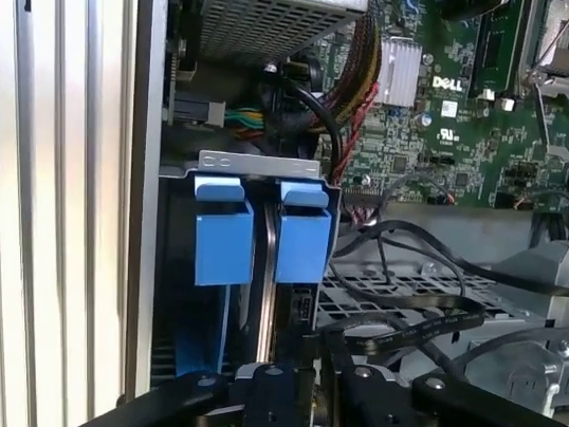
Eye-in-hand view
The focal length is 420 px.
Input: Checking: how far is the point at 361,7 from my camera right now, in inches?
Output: 5.4
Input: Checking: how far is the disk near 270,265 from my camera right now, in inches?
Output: 6.4
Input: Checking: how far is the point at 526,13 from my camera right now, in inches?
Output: 12.4
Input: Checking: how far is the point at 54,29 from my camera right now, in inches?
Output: 10.1
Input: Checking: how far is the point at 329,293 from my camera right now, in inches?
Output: 11.2
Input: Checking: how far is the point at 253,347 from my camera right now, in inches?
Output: 6.8
